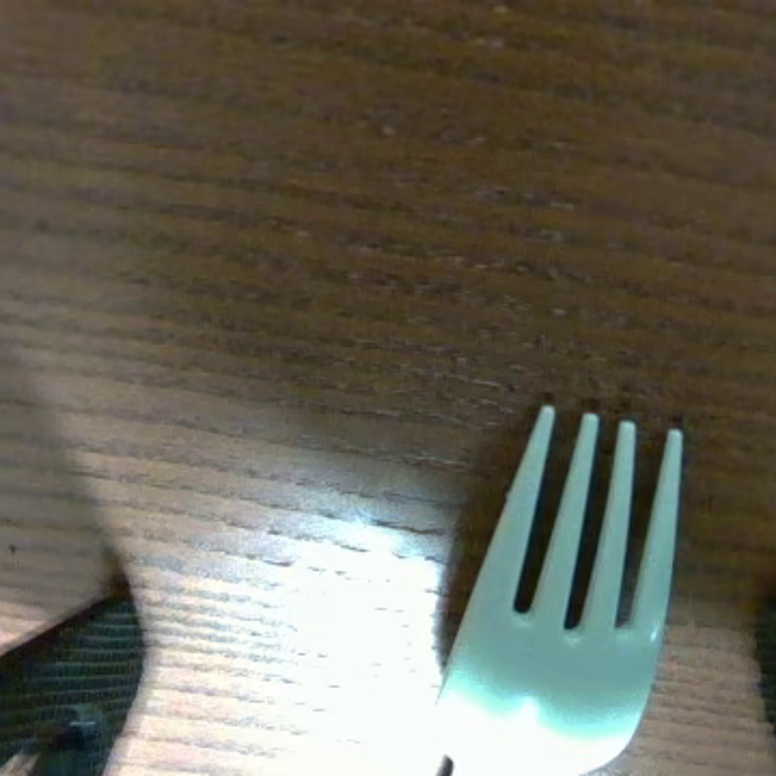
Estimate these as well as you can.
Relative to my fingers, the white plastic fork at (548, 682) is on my right.
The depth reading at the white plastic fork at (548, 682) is eight centimetres.
